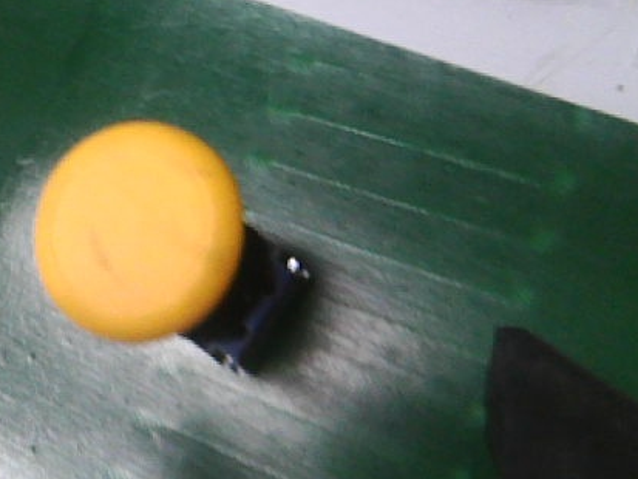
Give the depth of the yellow button at <138, 232> relative to the camera. Measure in centimetres.
Answer:
13.2cm
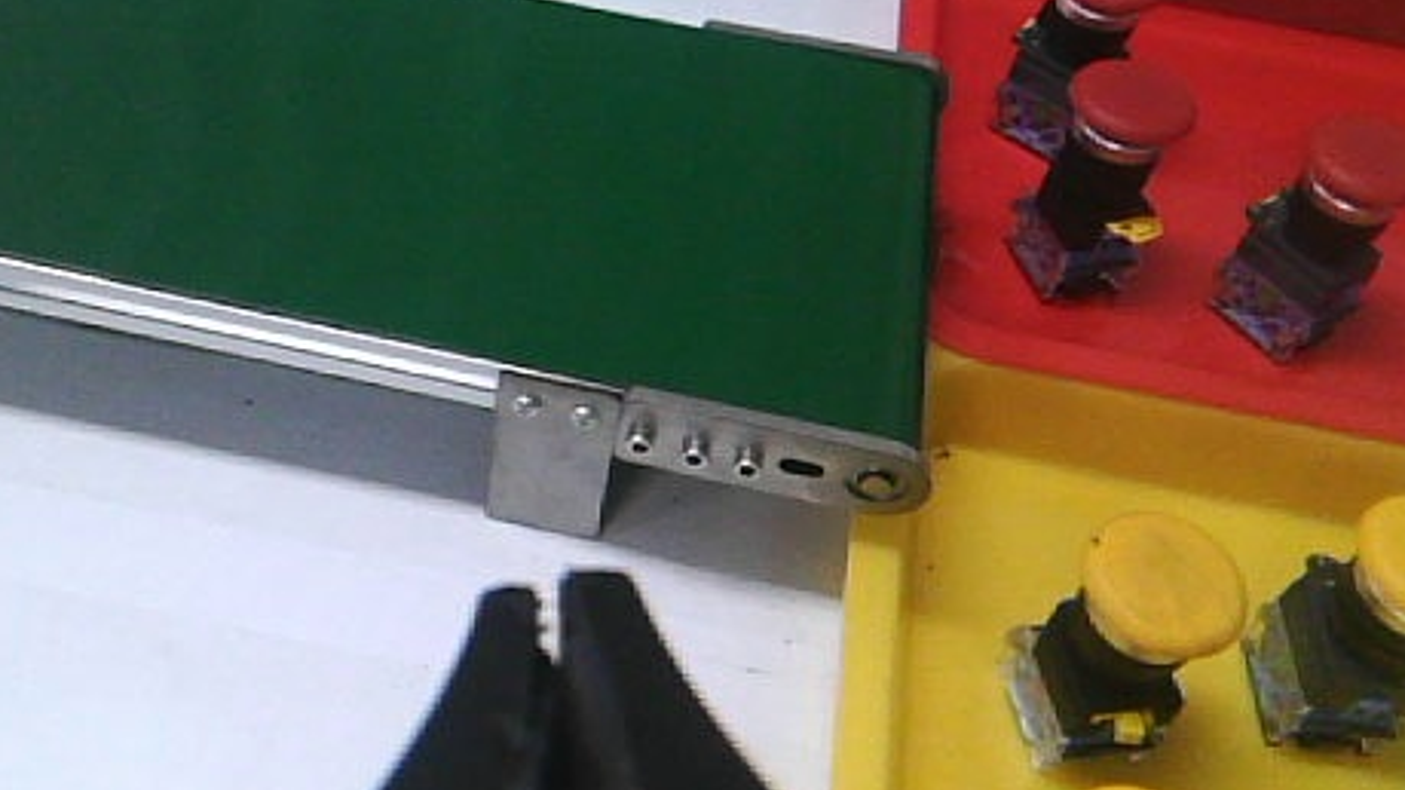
Give the depth of the red button at <1134, 105> relative to the camera. Measure in centimetres.
Answer:
46.1cm
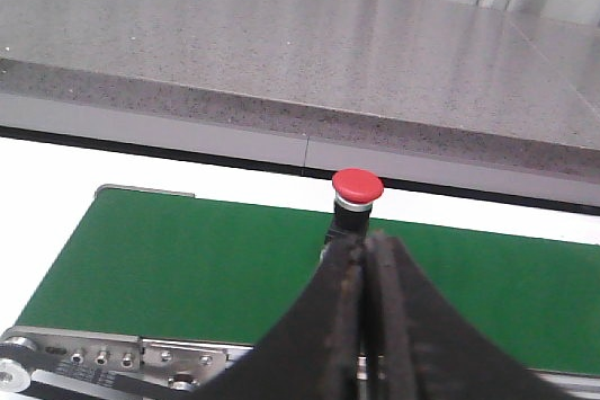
Give the depth of the red button at <358, 186> relative to the camera. Measure in centimetres.
Answer:
37.7cm
